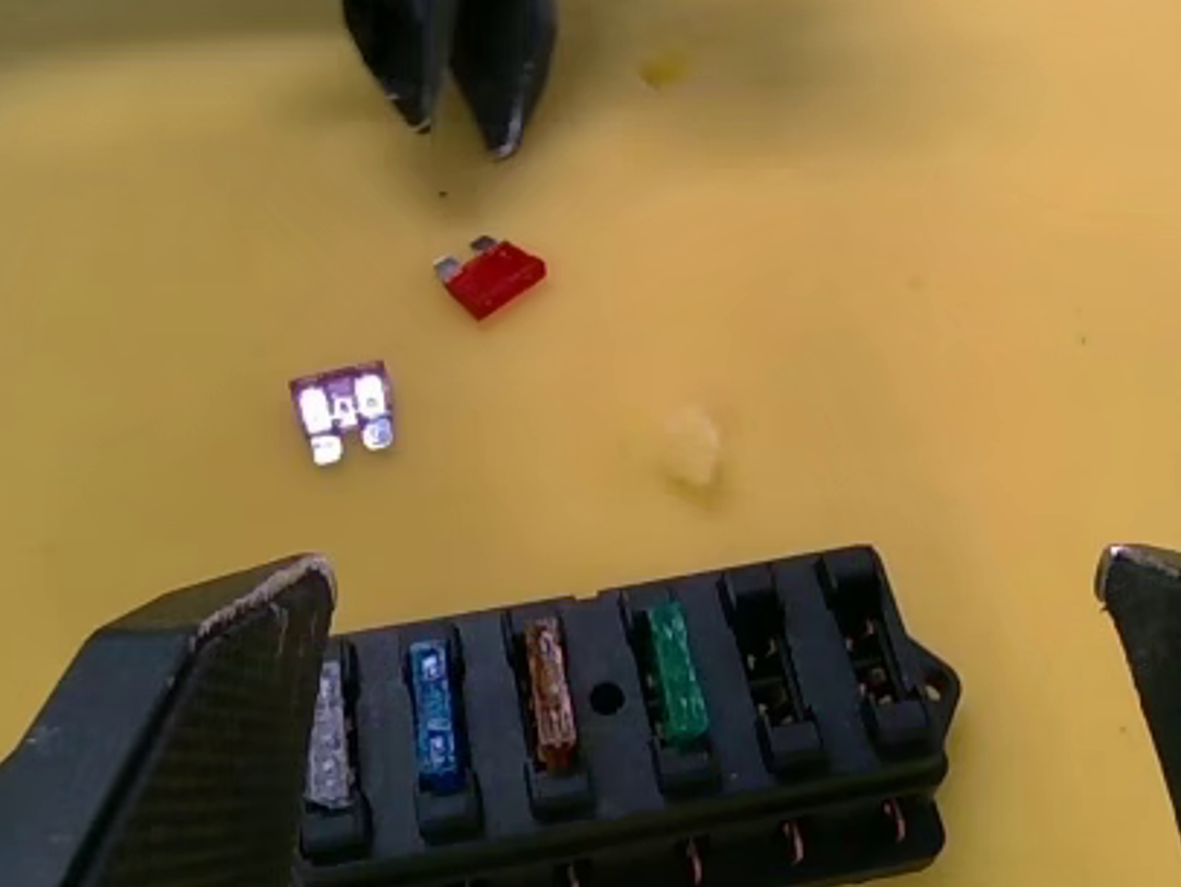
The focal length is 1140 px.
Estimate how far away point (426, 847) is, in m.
0.148
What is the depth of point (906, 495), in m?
0.212
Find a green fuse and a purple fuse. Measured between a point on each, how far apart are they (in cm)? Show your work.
Green fuse: pixel (685, 711), depth ~ 15.3 cm
Purple fuse: pixel (341, 405), depth ~ 21.7 cm
Difference in the image plane ~ 7.6 cm
Depth difference = 21.7 - 15.3 = 6.4 cm
Total distance = sqrt(difference in the image plane**2 + depth difference**2) = sqrt(7.6**2 + 6.4**2) = 9.9 cm
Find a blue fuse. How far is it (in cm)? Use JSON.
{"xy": [437, 740], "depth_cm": 15.0}
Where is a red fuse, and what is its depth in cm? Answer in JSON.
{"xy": [495, 274], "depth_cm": 23.5}
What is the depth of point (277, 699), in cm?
8.8
